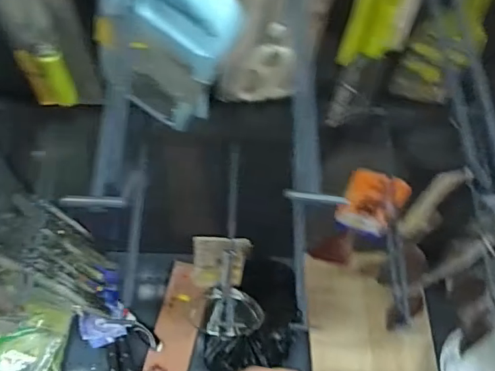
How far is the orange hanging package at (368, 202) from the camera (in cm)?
80.8
